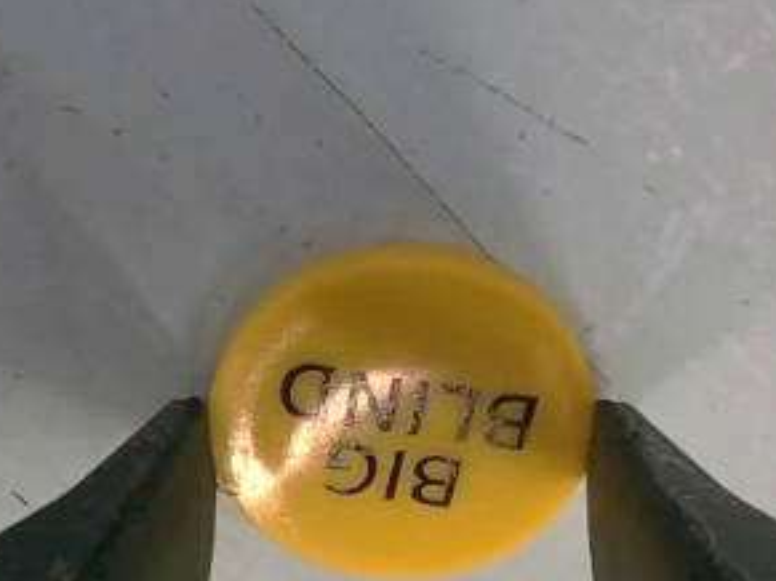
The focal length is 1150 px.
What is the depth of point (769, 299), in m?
0.146
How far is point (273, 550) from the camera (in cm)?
16.3
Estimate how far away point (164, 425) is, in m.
0.134
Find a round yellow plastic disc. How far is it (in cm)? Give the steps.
Pixel: (404, 390)
Edges: (212, 411), (590, 411)
Apparent size = 590 - 212 = 378 px
Physical size ≈ 4.8 cm
Depth = focal length · physical size / apparent size = 1150 · 4.8 / 378 = 14.6 cm
